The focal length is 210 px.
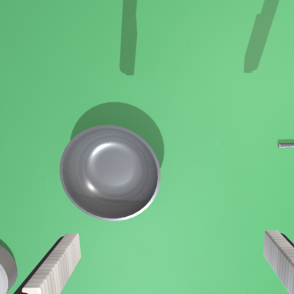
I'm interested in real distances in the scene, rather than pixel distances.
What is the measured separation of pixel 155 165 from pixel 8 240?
22.3 cm

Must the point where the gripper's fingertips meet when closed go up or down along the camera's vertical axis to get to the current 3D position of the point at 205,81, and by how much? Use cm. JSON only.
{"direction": "up", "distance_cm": 12.4}

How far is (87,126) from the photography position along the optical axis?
0.245m

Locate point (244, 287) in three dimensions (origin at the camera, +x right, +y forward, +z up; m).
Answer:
(0.130, 0.275, -0.187)

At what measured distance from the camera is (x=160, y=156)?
24.6 cm

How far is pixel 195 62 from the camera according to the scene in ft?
0.720

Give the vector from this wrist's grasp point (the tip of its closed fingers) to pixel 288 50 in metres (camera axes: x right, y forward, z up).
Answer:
(0.131, 0.089, 0.153)

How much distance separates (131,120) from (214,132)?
93mm

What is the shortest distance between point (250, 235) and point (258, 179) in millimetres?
75

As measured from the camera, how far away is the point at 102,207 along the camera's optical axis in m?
0.249

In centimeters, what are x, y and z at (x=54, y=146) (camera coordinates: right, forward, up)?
(-10.6, 25.4, 0.1)

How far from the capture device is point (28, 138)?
10.05 inches

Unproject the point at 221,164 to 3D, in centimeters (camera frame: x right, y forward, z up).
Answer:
(8.5, 24.1, -2.0)

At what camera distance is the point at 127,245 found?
276 millimetres

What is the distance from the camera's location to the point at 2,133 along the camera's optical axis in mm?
257

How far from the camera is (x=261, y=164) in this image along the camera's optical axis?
9.31 inches

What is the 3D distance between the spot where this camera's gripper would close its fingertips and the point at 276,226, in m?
0.202

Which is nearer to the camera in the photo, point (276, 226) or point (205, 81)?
point (205, 81)

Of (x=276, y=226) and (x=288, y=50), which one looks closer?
(x=288, y=50)

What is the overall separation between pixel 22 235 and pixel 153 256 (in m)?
0.170

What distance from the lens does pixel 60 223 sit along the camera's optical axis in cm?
27.7

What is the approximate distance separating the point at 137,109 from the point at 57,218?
17.0 centimetres

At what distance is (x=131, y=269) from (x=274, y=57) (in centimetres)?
30.4
